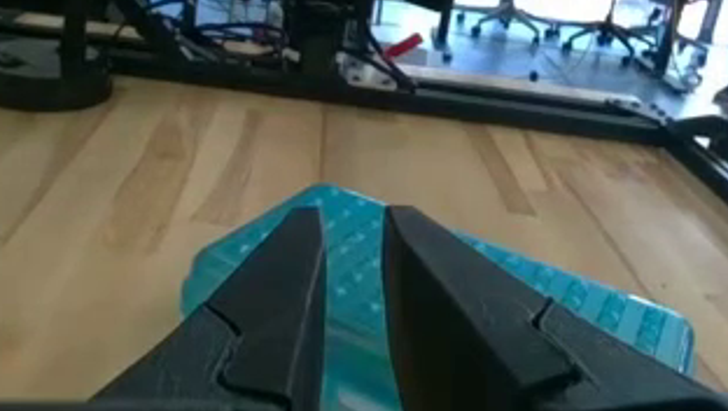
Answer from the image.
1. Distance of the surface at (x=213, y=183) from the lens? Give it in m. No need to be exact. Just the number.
0.55
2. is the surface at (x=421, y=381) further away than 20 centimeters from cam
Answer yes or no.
no
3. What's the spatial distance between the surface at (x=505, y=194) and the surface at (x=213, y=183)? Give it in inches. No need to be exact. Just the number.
9
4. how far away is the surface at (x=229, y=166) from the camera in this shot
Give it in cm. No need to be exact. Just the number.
58
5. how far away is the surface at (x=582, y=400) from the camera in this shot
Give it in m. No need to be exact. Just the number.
0.06
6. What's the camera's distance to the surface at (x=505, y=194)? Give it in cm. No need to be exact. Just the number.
61
